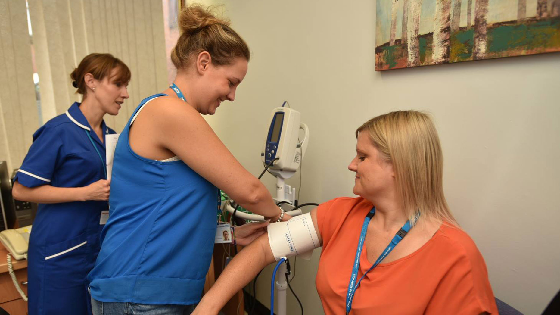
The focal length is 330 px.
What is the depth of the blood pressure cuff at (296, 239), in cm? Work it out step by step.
Opposite edges: (269, 247), (317, 233)
True size ≈ 17.4 cm
Size in the image = sqrt((317 - 269)^2 + (247 - 233)^2) = 50 px
Depth = focal length * true size / size in the image = 330 * 17.4 / 50 = 114.8 cm
